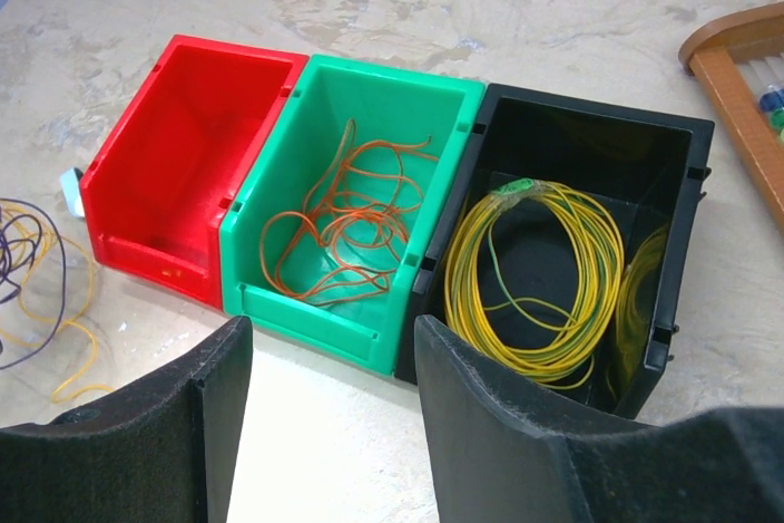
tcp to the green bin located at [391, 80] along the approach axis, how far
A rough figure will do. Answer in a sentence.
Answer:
Along the gripper's pointing direction, the green bin located at [391, 80] lies ahead of the fingertips by 21 cm.
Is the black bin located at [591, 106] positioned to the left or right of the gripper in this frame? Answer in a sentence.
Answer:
To line up with the black bin located at [591, 106], the gripper must shift right.
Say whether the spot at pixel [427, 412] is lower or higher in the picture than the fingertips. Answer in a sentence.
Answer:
The spot at pixel [427, 412] is lower in the picture.
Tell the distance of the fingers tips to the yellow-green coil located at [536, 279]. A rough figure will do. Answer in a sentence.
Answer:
The gap from the gripper tips to the yellow-green coil located at [536, 279] is around 21 cm.
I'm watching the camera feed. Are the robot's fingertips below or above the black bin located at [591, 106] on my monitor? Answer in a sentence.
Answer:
The robot's fingertips appear below the black bin located at [591, 106] in the 2D image.
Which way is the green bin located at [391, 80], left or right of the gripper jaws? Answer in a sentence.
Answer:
The side of the gripper that the green bin located at [391, 80] is on is the right.
